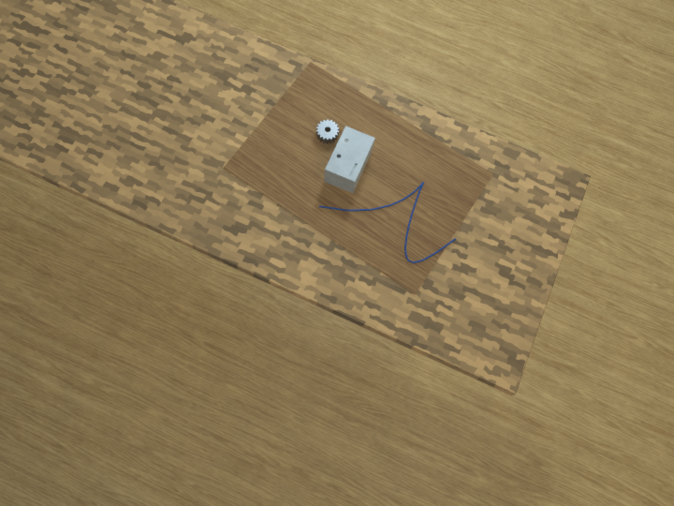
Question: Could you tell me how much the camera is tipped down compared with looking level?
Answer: 72 deg

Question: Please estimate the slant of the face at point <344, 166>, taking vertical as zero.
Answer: 90 deg

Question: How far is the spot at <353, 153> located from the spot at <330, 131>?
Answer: 9 cm

